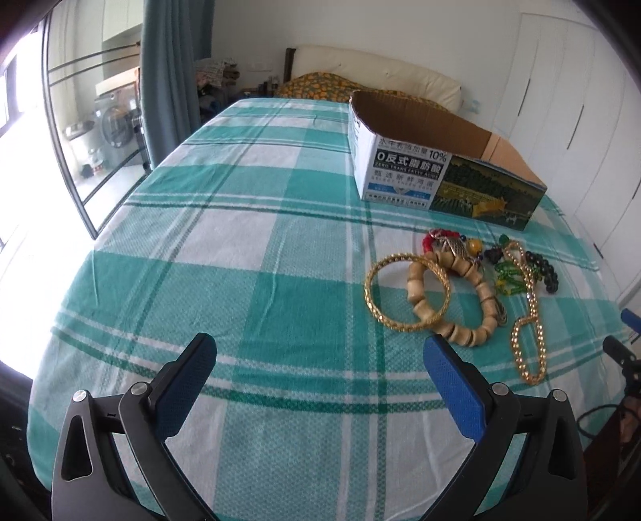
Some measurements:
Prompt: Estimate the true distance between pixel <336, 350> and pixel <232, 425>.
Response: 82 millimeters or so.

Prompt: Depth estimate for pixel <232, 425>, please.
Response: The depth is 114 millimeters.

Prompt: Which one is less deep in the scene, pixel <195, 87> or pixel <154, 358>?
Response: Pixel <154, 358>, by the look of it.

